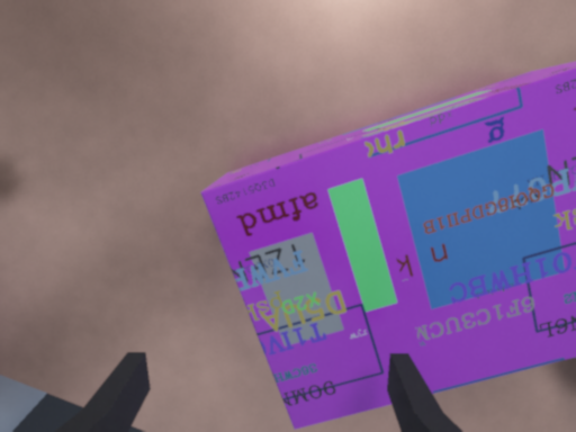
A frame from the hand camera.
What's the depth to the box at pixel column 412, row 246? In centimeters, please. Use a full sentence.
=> The box at pixel column 412, row 246 has a depth from the camera of 15.7 cm.
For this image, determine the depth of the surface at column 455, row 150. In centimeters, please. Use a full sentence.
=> From where the picture was taken, the surface at column 455, row 150 is about 14.6 cm away.
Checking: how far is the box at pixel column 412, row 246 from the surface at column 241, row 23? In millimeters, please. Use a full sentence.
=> The estimated distance from the surface at column 241, row 23 to the box at pixel column 412, row 246 is 148 mm.
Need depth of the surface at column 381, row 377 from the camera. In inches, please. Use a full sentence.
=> The distance from the camera to the surface at column 381, row 377 is 6.8 in.
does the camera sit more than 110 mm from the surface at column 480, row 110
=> Yes
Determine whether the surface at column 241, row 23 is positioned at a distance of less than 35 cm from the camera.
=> Yes
